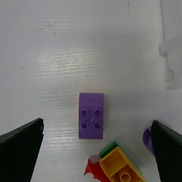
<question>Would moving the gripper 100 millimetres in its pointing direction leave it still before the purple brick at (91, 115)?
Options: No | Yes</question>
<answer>No</answer>
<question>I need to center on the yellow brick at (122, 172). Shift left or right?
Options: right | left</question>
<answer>right</answer>
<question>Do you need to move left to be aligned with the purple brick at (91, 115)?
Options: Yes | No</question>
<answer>Yes</answer>
